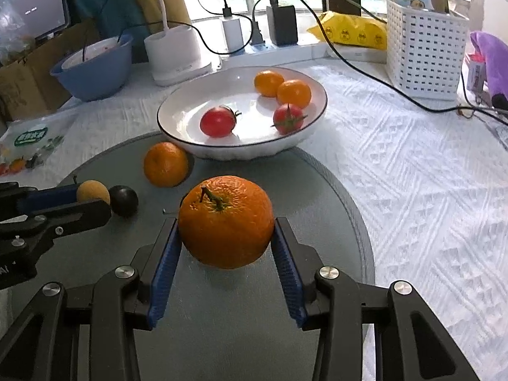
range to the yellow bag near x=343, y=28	34 centimeters
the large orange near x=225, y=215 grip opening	4 centimeters
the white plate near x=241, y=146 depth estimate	19 centimeters
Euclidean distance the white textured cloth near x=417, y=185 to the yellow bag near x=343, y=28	29 centimeters
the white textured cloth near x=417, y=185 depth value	17 centimeters
